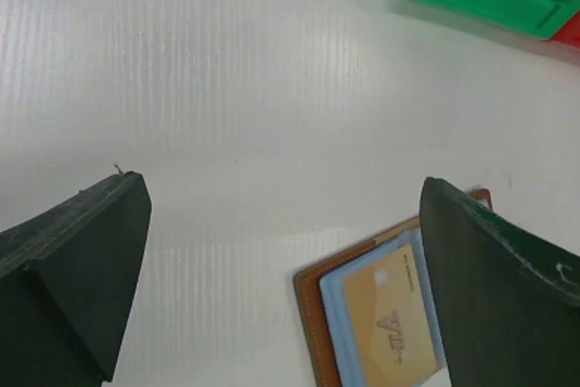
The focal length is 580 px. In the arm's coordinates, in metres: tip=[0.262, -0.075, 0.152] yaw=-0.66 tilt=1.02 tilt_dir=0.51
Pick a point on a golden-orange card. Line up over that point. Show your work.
Golden-orange card: pixel (390, 326)
Where the gripper would land: (128, 158)
Offset right in the image ≈ 0.155 m
Offset up in the image ≈ -0.104 m
Image right, in the arm's axes = (cos(yaw), sin(yaw)) = (cos(-0.66), sin(-0.66)) = (0.790, -0.613)
Image up, in the arm's axes = (-sin(yaw), cos(yaw)) = (0.613, 0.790)
Move = offset right × image right + offset up × image up = 0.155 × (0.790, -0.613) + (-0.104) × (0.613, 0.790) = (0.059, -0.177) m
Target = tip + move = (0.262, -0.075) + (0.059, -0.177) = (0.321, -0.252) m
Length of the move = √(0.059² + (-0.177)²) = 0.187 m
Already lined up (within 0.02 m)? 0.187 ≥ 0.02, so no
